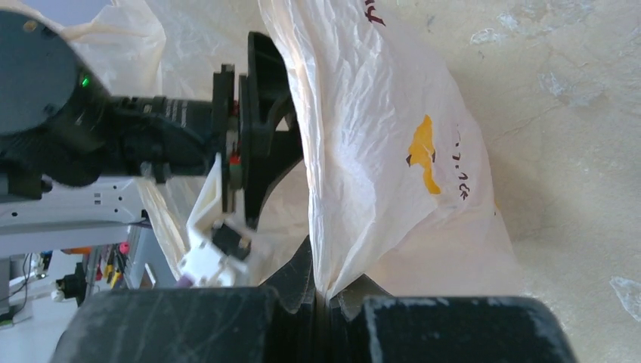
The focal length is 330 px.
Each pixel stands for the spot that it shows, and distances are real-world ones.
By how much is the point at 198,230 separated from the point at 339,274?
0.393ft

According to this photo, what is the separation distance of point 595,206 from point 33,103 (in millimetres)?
358

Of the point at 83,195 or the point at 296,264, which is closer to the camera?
the point at 296,264

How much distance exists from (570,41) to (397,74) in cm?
24.7

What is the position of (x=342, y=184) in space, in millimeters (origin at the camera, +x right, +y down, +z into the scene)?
(5, 0, 98)

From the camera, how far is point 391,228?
100 millimetres

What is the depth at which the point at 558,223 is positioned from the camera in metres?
0.27

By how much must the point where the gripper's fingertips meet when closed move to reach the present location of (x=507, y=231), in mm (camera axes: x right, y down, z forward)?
(165, 15, 146)

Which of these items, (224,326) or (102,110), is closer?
(224,326)

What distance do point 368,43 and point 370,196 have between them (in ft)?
0.17

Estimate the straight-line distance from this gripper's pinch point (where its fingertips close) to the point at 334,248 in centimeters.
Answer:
5.5

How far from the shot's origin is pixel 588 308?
25.7 cm

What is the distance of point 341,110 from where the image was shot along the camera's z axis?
0.10 meters

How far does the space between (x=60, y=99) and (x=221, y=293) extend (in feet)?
0.52

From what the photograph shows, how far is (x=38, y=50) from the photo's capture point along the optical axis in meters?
0.14

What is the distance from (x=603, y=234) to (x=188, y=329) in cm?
31.6

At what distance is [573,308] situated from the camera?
26.4cm

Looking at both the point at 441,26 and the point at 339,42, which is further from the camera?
the point at 441,26

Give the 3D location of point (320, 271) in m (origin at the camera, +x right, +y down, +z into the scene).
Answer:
(-0.002, 0.024, 0.091)

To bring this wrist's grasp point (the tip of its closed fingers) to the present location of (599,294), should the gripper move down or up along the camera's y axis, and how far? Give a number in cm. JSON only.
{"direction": "down", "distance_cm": 5.8}

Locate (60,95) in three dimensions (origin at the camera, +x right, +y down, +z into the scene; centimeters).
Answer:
(-11.7, -4.0, 14.2)

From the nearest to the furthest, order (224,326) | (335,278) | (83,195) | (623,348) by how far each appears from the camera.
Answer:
(224,326) → (335,278) → (623,348) → (83,195)

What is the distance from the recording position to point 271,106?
19.8cm

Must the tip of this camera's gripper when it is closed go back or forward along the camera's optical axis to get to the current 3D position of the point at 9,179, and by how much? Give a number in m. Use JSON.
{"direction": "forward", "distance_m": 0.042}

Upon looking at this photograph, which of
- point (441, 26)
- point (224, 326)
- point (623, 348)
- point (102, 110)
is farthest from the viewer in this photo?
point (441, 26)

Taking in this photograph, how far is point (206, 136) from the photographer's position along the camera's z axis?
0.21 m

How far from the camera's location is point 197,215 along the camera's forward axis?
191 mm
